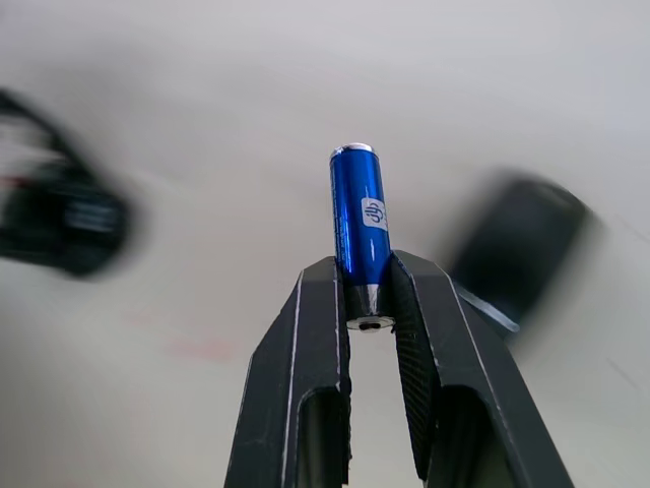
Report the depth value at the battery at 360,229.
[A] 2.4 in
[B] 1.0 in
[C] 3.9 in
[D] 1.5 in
C
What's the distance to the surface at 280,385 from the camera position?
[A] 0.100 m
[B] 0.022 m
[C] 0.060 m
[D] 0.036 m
C
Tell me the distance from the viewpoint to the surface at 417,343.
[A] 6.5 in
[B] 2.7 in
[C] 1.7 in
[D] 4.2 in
B
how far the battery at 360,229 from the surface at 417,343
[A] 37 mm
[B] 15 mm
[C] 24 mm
A
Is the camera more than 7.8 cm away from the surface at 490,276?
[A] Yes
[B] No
A
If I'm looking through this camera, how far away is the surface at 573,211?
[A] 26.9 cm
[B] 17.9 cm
B
